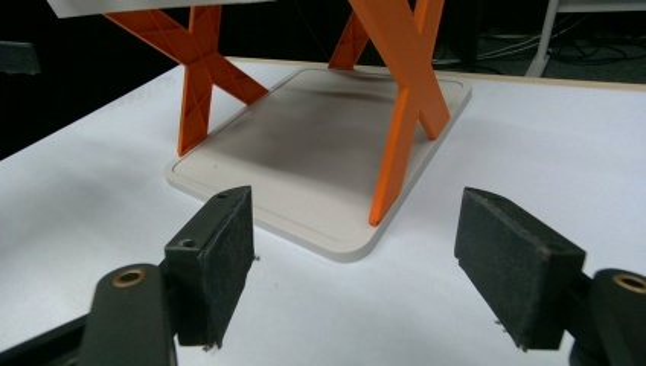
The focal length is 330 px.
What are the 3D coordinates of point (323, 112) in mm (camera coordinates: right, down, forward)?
(1, -79, 371)

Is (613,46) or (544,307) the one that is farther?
(613,46)

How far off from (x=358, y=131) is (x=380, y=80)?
0.360 feet

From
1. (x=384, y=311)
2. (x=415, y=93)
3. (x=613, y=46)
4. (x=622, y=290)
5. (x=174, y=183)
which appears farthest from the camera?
(x=613, y=46)

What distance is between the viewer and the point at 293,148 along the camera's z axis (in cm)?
32.9

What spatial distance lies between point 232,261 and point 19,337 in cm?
26.5

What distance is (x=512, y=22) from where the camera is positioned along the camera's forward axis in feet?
6.16

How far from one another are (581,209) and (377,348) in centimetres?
16.7

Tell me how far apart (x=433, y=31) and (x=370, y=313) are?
186 mm

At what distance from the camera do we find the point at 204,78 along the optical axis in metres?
0.35

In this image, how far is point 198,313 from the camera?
6.9 centimetres

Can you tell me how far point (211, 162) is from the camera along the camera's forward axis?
1.115ft

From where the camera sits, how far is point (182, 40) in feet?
1.06

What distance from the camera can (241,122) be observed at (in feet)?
1.27

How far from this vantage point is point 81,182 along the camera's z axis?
38.0 cm

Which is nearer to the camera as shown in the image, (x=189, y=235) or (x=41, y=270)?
(x=189, y=235)

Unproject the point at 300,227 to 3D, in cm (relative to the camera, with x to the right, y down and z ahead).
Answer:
(-1.6, 3.3, 24.6)

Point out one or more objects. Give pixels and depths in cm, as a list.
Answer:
- white table (572, 153): 26.2 cm
